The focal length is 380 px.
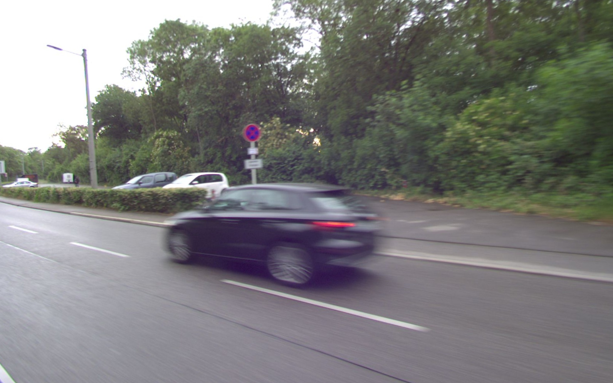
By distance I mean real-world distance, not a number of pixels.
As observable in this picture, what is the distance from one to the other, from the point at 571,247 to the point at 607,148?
18.5ft

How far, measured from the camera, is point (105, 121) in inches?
2267

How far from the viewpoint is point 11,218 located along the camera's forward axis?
55.1 feet

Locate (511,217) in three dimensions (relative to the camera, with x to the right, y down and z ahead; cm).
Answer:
(581, 71, 1139)

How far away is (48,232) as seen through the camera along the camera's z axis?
11.6 m

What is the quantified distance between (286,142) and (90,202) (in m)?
14.6

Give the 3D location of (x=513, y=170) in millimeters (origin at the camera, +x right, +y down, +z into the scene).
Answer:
(7595, -757, 14698)

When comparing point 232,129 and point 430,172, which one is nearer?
point 430,172

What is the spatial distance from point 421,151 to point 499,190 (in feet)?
13.8

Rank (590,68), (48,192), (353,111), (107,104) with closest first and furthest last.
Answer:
(590,68), (353,111), (48,192), (107,104)

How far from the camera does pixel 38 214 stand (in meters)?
19.0

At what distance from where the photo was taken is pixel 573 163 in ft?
40.0

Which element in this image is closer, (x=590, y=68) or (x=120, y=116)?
(x=590, y=68)

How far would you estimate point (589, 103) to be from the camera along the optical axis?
35.3 feet

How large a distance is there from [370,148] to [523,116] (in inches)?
300

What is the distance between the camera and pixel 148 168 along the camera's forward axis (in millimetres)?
42807

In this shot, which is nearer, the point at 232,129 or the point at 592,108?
the point at 592,108

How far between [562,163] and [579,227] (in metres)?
4.37

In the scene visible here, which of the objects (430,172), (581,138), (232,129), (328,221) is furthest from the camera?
(232,129)

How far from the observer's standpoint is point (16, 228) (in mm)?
12707

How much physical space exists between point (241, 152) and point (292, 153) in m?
10.4

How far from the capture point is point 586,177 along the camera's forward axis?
12.2 meters

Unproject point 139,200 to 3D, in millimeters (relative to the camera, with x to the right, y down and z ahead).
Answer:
(-7260, 387, 16221)
